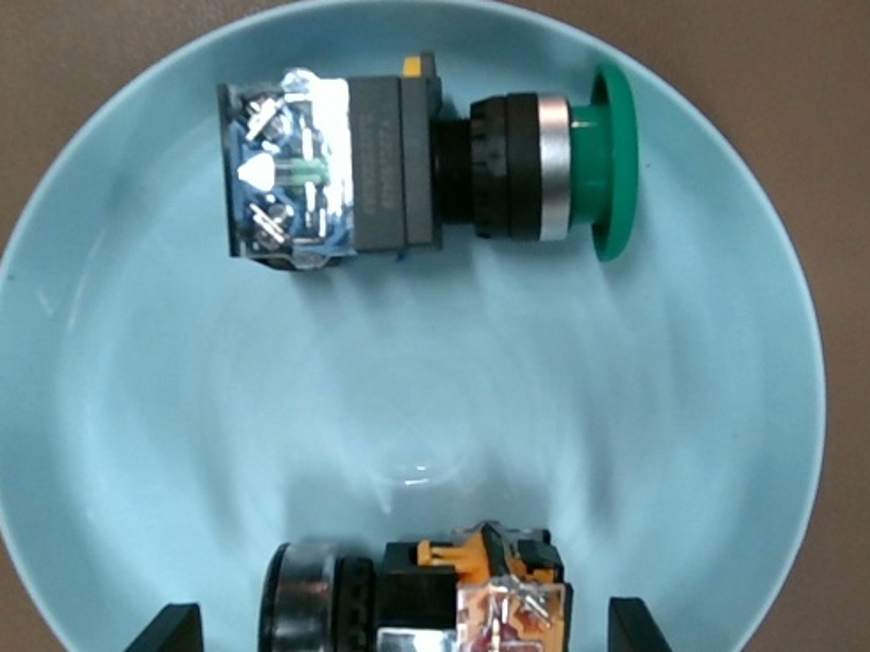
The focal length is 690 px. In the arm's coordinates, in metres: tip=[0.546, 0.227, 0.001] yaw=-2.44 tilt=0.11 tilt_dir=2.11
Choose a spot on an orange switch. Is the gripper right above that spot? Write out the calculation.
Orange switch: at (421, 635)
Spot straight below the gripper: (410, 614)
Gap right in the image: about 0.004 m
Gap up in the image: about 0.006 m, after correcting for the viewing angle (in raw pixels, the point is below the landing spot)
Image right, in the arm's axes = (cos(yaw), sin(yaw)) = (cos(-2.44), sin(-2.44)) = (-0.764, -0.645)
Image up, in the arm's axes = (-sin(yaw), cos(yaw)) = (0.645, -0.764)
Move = gap right * image right + gap up * image up = 0.004 * (-0.764, -0.645) + 0.006 * (0.645, -0.764) = (0.001, -0.007) m
New position = tip + move = (0.546, 0.227) + (0.001, -0.007) = (0.547, 0.220) m
Distance to move = sqrt(0.001^2 + (-0.007)^2) = 0.007 m
Lined up (within 0.02 m)? 0.007 < 0.02, so yes
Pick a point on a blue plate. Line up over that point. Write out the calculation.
Blue plate: at (94, 384)
Spot straight below the gripper: (410, 614)
Gap right in the image: about -0.075 m
Gap up in the image: about 0.055 m
Image right, in the arm's axes = (cos(yaw), sin(yaw)) = (cos(-2.44), sin(-2.44)) = (-0.764, -0.645)
Image up, in the arm's axes = (-sin(yaw), cos(yaw)) = (0.645, -0.764)
Move = gap right * image right + gap up * image up = -0.075 * (-0.764, -0.645) + 0.055 * (0.645, -0.764) = (0.093, 0.006) m
New position = tip + move = (0.546, 0.227) + (0.093, 0.006) = (0.639, 0.233) m
Distance to move = sqrt(0.093^2 + 0.006^2) = 0.093 m
Lined up before moving (within 0.02 m)? 0.093 >= 0.02, so no
